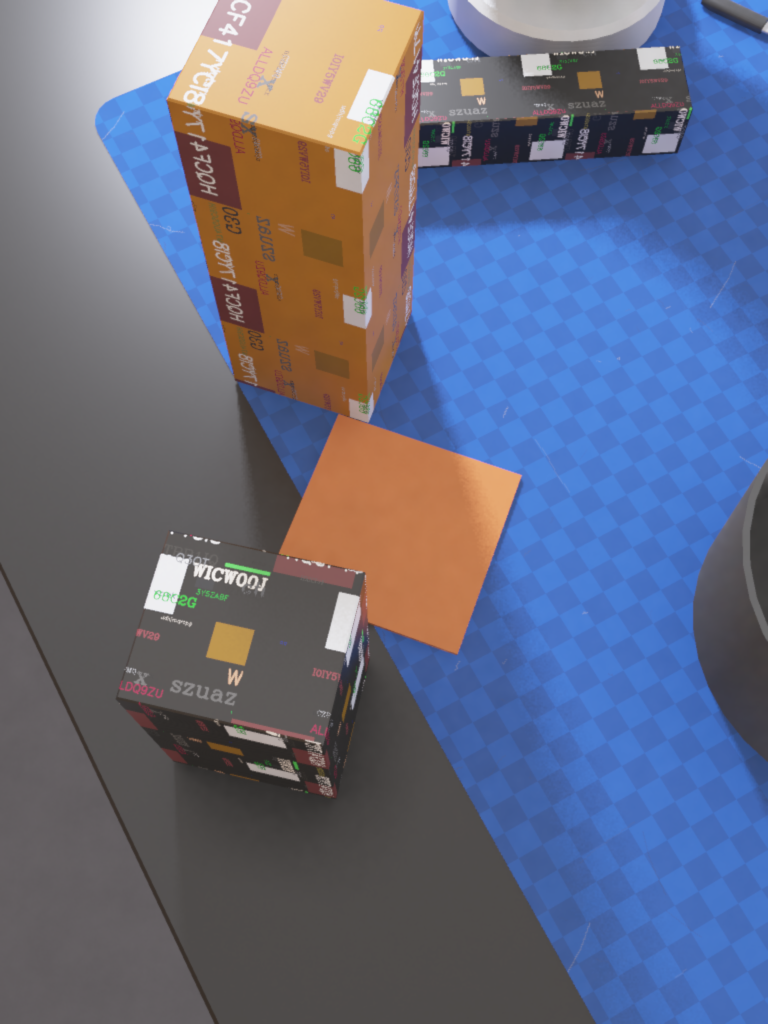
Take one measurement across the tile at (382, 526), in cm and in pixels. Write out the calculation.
Real size ≈ 9.9 cm
Opposite edges: (302, 498), (488, 565)
Size in the image = √((488 - 302)² + (565 - 498)²) = 198 px
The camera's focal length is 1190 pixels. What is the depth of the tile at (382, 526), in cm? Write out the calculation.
Depth = focal length × real size / size in the image = 1190 × 9.9 / 198 = 59.5 cm
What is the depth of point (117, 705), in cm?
56.1
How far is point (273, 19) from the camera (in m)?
0.439
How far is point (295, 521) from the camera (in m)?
0.591
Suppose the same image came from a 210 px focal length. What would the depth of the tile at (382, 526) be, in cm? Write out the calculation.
Depth = focal length × real size / size in the image = 210 × 9.9 / 198 = 10.5 cm
